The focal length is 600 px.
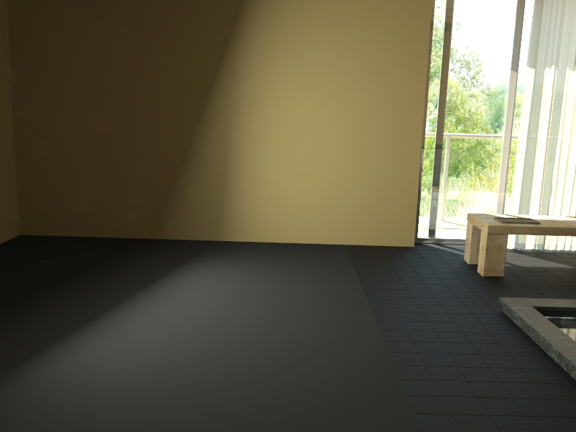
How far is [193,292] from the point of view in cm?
390

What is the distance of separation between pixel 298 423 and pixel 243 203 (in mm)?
3203

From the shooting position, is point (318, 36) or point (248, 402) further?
point (318, 36)

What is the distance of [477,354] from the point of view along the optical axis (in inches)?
120

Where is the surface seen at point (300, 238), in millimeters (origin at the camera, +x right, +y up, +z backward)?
(110, -208, -5413)

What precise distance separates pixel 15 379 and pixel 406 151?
3.71 meters

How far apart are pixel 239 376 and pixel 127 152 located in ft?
10.2

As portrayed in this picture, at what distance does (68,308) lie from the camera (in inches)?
139

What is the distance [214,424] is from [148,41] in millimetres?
3738

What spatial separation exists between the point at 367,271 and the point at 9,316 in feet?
8.12

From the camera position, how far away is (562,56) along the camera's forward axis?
200 inches

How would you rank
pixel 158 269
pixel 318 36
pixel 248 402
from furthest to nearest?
pixel 318 36, pixel 158 269, pixel 248 402

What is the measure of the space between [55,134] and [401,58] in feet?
10.1

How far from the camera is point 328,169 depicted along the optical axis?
5.30 meters

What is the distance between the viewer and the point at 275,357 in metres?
2.93

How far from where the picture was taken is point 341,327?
11.0 ft

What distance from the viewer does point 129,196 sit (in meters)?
5.34

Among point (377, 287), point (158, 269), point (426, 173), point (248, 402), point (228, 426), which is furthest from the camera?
point (426, 173)

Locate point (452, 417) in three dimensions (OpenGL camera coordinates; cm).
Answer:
(67, -82, -240)

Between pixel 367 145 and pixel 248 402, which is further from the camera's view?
pixel 367 145

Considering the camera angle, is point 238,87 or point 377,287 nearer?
point 377,287

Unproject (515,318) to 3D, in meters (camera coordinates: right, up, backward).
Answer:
(1.35, -0.61, -3.52)

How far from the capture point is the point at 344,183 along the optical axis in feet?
17.5
